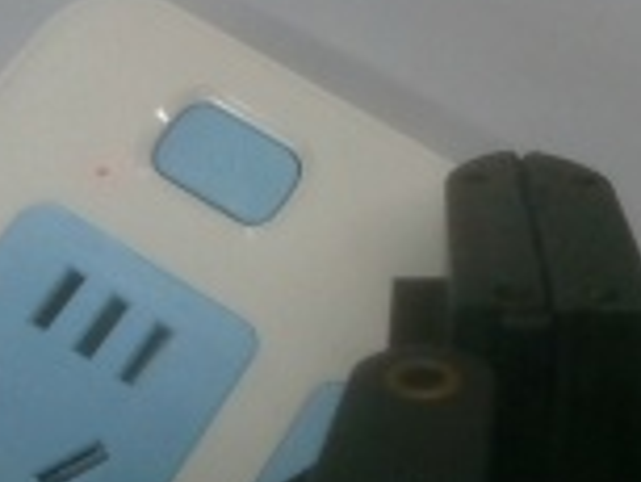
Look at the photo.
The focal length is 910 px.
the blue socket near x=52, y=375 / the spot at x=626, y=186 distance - 9 centimetres
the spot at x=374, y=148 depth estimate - 12 centimetres
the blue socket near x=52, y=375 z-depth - 11 centimetres
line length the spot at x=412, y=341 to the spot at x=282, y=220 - 3 centimetres
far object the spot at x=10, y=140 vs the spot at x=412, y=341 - The spot at x=10, y=140
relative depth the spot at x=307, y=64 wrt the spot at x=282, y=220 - 4 centimetres
